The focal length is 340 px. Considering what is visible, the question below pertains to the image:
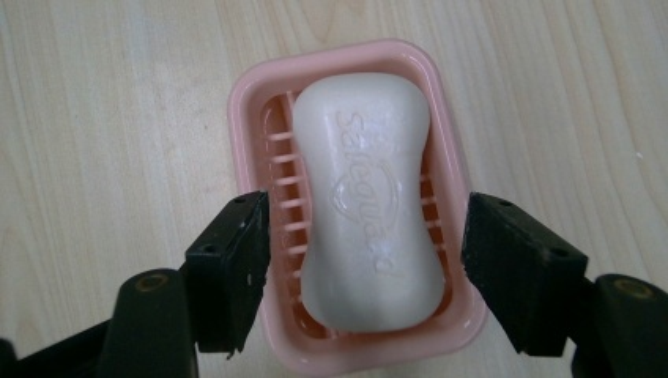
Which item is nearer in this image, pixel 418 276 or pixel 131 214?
pixel 418 276

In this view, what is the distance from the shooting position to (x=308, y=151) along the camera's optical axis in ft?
0.396

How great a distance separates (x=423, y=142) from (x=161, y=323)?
3.84 inches

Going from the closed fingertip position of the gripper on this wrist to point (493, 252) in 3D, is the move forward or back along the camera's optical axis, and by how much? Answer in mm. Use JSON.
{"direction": "back", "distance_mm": 30}

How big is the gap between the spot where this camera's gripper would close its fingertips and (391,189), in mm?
12

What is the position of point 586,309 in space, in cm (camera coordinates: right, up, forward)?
(4.7, -2.3, 6.4)

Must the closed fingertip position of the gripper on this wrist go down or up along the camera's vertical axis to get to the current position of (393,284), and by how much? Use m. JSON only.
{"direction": "down", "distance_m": 0.025}

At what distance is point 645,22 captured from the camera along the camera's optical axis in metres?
0.168

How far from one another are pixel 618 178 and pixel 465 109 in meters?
0.079

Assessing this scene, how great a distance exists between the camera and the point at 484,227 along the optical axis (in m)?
0.086

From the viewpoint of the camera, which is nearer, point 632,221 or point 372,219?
point 372,219

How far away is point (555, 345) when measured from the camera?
6.9 centimetres

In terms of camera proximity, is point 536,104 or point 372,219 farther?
point 536,104

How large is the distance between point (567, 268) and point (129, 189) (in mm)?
174

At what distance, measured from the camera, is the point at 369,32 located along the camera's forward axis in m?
0.168

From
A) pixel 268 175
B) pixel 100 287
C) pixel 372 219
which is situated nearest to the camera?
pixel 372 219

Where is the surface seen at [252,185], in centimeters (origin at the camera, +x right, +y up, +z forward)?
(-3.0, 0.1, 12.9)

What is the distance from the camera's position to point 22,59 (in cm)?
17.1

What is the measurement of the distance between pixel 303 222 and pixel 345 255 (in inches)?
1.14

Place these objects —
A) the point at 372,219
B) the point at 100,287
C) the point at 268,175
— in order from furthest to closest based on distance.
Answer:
the point at 100,287 → the point at 268,175 → the point at 372,219

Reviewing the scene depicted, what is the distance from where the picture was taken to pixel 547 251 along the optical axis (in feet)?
0.216

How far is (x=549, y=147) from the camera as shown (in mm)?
163

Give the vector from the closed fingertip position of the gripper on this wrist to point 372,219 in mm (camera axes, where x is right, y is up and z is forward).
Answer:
(4, -4, 1)

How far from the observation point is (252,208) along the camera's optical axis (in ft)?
0.282

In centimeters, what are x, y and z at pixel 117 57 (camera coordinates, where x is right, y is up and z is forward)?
(-10.8, 6.6, 17.0)

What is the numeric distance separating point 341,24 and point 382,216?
4.22 inches
